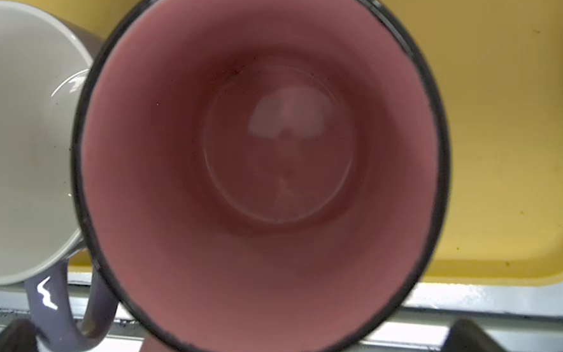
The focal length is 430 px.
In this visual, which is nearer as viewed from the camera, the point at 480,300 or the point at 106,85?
the point at 106,85

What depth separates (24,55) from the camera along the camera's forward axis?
16.5 centimetres

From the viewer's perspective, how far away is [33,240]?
0.510 feet

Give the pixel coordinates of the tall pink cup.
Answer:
(263, 162)

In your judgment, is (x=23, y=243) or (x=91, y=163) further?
(x=23, y=243)

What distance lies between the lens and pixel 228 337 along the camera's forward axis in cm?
10.1

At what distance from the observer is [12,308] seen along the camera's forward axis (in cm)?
23.8

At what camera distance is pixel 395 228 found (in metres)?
0.10

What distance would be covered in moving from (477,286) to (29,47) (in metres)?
0.22

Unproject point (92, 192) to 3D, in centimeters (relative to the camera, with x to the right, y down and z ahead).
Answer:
(-4.5, 0.3, 9.9)

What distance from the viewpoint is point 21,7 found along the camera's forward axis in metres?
0.12

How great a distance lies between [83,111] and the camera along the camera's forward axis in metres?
0.10

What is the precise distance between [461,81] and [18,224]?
0.664 ft

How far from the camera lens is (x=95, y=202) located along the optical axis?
99mm

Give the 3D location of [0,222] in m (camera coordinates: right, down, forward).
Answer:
(-0.111, 0.017, 0.163)

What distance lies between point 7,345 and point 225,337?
0.04 metres

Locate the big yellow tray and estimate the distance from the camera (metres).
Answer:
(501, 36), 0.202 metres

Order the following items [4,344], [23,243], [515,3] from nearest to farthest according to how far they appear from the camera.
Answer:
[4,344] → [23,243] → [515,3]

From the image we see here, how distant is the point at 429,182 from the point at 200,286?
0.208 feet
